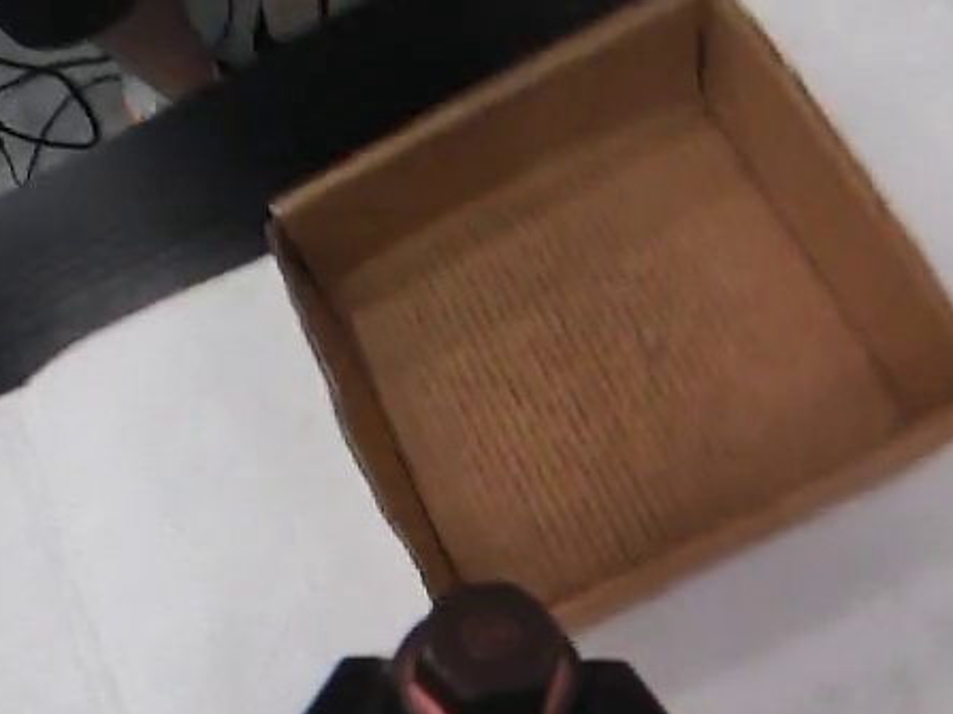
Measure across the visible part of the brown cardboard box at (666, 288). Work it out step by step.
Physical size ≈ 18.1 cm
Opposite edges: (358, 454), (867, 181)
Size in the image = √((867 - 358)² + (454 - 181)²) = 578 px
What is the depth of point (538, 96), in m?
0.361
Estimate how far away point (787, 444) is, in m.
0.361
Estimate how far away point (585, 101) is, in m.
0.373
